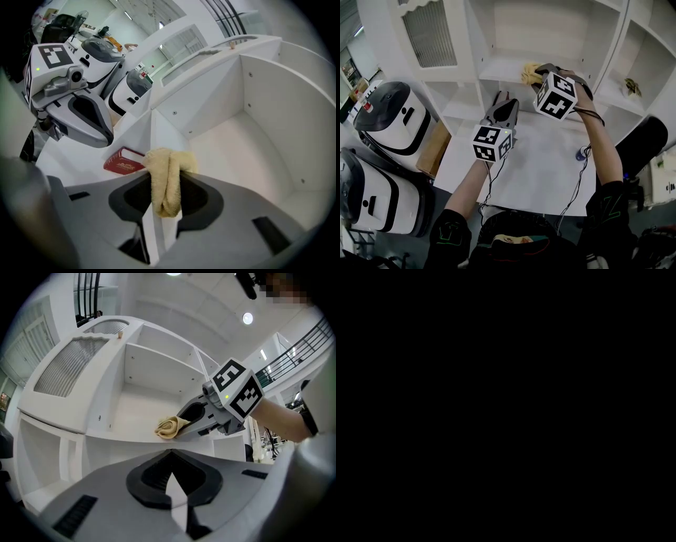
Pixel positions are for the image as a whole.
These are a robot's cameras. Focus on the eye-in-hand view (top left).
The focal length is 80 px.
What's the distance from my viewpoint to the cloth at (166, 178) (centimetres)? Answer: 9
Out of the red book at (124, 161) and the point at (161, 197), which one is the farther away? Answer: red book at (124, 161)
Check which of the point at (128, 135) and the point at (119, 68) is farther from the camera. Answer: point at (119, 68)
Give me the range from the camera to the point at (123, 106). Use centimetres. Answer: 93
For the point at (230, 147) and the point at (112, 71), whose distance to the camera is larger? Answer: point at (112, 71)
Compute the depth of the point at (219, 68) in camera coordinates. Use centimetres. Answer: 15
How much distance lies between the cloth at (166, 178) and the point at (123, 106), point to point (centimetres)? Answer: 110
